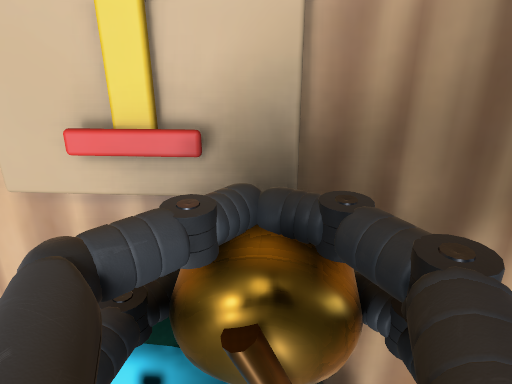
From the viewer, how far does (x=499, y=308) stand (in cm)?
6.0

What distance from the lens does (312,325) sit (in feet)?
0.343

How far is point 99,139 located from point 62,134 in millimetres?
21

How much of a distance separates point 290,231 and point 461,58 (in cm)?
8.6

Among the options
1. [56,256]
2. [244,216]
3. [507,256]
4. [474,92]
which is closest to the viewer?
[56,256]

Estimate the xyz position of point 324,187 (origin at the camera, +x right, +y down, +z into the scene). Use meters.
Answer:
(0.028, -0.002, 0.148)

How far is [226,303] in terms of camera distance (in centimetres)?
10.4

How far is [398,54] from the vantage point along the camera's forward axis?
0.127 metres

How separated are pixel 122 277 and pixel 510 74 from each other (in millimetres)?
141

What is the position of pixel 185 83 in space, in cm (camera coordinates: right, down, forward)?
(-2.5, -3.8, 12.8)

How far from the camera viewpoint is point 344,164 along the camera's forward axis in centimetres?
14.3

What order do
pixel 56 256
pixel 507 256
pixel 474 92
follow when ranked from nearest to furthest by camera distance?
1. pixel 56 256
2. pixel 474 92
3. pixel 507 256

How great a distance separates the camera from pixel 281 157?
13.6 cm

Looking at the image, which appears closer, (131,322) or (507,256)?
(131,322)

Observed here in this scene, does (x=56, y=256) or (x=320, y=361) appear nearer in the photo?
(x=56, y=256)

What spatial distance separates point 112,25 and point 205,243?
0.078 metres

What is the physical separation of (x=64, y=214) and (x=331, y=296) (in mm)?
122

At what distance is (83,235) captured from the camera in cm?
8.6

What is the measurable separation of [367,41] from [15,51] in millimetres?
124

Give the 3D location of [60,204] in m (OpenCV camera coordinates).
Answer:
(-0.086, 0.005, 0.159)

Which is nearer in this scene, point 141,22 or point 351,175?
point 141,22

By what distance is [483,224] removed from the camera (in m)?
0.149

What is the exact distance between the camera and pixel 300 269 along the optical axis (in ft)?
0.342
